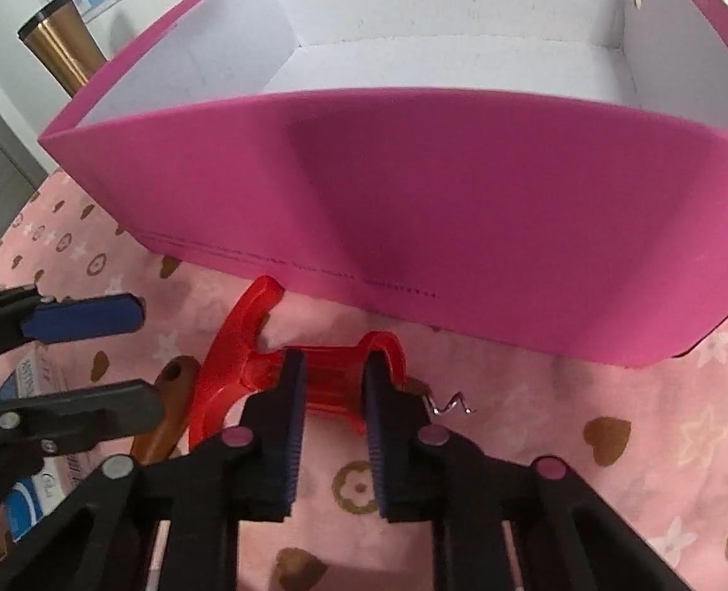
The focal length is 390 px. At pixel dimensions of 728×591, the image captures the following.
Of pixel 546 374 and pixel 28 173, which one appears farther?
pixel 28 173

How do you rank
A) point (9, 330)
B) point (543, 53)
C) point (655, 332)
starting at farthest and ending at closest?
point (543, 53) > point (9, 330) > point (655, 332)

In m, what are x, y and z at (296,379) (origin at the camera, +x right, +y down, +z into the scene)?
(-0.018, 0.022, 0.102)

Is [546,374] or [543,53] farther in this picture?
[543,53]

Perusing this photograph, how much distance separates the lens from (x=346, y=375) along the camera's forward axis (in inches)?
4.71

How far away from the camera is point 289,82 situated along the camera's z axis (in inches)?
10.93

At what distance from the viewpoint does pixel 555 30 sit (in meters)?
0.210

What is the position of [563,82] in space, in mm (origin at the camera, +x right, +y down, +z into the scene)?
(128, -129, 195)

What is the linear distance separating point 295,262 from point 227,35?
0.217 metres

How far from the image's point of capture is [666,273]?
71 millimetres

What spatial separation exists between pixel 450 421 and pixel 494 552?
8.1cm

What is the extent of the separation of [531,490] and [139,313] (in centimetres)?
16.2

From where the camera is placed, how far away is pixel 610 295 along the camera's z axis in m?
0.087

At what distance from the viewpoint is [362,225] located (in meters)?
0.103

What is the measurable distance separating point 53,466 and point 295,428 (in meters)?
0.143

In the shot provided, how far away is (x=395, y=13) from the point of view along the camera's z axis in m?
0.248

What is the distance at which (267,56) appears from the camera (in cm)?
27.9

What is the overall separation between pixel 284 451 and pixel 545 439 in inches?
3.57

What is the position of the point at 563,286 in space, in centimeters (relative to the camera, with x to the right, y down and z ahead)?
(5.2, -0.1, 9.3)

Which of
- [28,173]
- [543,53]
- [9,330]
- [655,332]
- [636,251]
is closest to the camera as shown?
[636,251]

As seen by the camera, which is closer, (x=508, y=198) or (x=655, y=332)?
(x=508, y=198)

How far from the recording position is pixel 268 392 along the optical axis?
0.096 meters

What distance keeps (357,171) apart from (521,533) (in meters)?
0.086
